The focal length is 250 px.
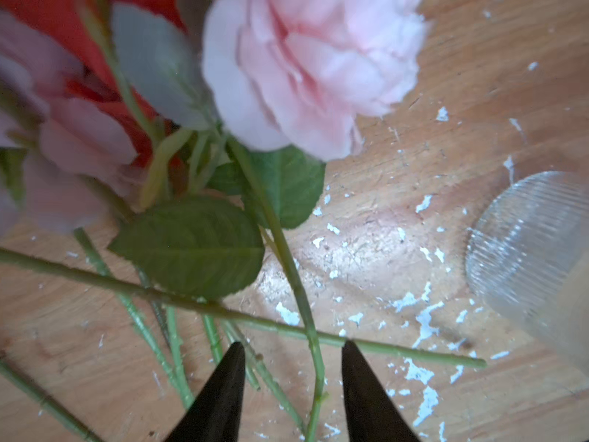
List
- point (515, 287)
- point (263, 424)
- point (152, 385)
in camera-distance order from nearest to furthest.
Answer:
point (515, 287), point (152, 385), point (263, 424)

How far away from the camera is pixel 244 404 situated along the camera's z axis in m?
0.17

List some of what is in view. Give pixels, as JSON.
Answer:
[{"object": "pink bloom", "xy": [310, 72]}]

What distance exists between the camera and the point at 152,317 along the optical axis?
0.476 feet

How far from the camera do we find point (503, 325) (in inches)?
7.16

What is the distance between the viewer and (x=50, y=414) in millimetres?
158

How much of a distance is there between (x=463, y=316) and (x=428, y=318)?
2.6 centimetres

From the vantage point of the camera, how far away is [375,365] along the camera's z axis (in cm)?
17.9

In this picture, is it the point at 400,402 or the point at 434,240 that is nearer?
the point at 434,240

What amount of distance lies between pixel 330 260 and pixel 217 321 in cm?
7.5

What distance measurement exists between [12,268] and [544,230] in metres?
0.27

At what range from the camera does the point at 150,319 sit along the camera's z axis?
145mm

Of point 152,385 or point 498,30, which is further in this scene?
point 152,385

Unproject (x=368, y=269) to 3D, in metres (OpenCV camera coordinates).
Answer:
(0.045, 0.027, 0.153)

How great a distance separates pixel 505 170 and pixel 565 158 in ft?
0.12

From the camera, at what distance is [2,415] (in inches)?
6.06

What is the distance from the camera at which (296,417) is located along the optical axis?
0.605ft

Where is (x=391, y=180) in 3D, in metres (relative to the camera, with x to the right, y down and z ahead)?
(0.053, -0.021, 0.136)
